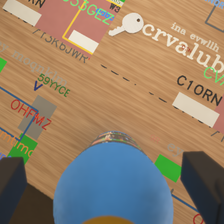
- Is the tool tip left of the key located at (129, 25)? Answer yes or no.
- yes
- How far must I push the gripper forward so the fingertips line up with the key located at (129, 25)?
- approx. 17.9 cm
